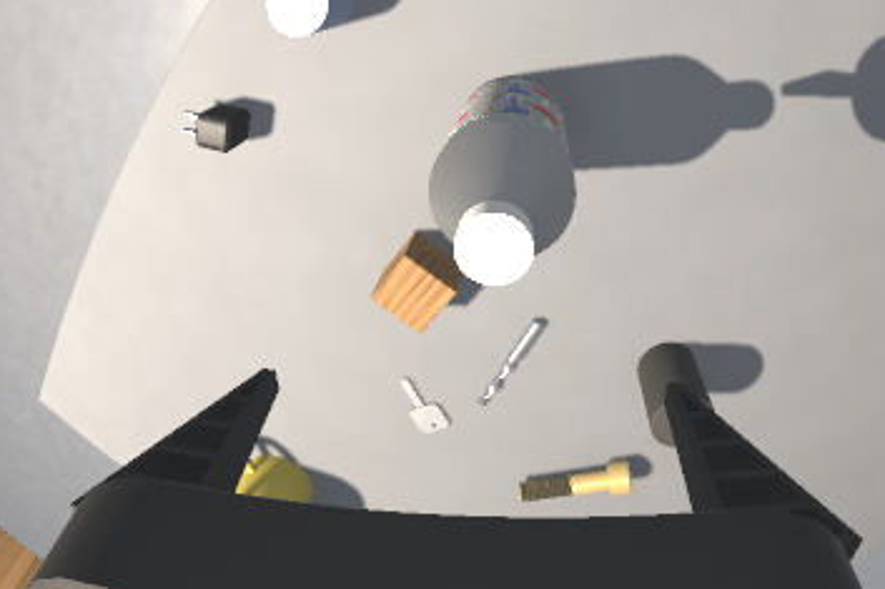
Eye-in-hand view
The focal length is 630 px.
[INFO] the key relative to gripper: Left 6.8 cm; down 24.8 cm; forward 28.3 cm.
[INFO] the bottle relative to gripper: Right 0.8 cm; up 1.7 cm; forward 11.8 cm.
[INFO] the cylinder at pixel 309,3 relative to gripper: Left 11.0 cm; up 8.6 cm; forward 23.8 cm.
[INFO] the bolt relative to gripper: Right 6.5 cm; down 31.2 cm; forward 26.1 cm.
